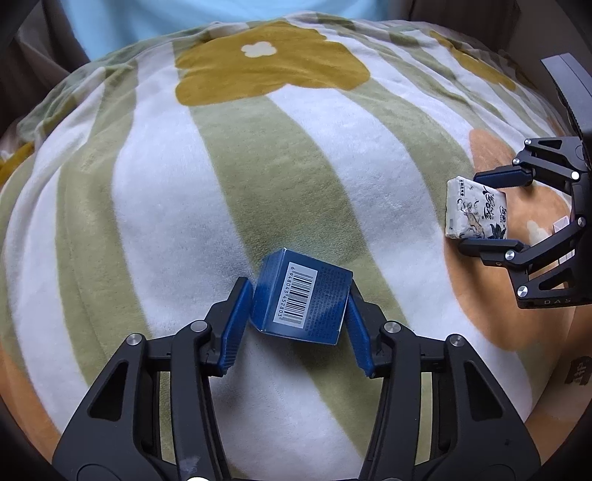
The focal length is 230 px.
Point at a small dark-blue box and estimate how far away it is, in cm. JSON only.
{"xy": [300, 293], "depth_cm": 9.8}
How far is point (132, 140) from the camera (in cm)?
14.3
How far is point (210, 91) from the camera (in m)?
0.19
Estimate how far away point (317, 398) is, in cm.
9.9
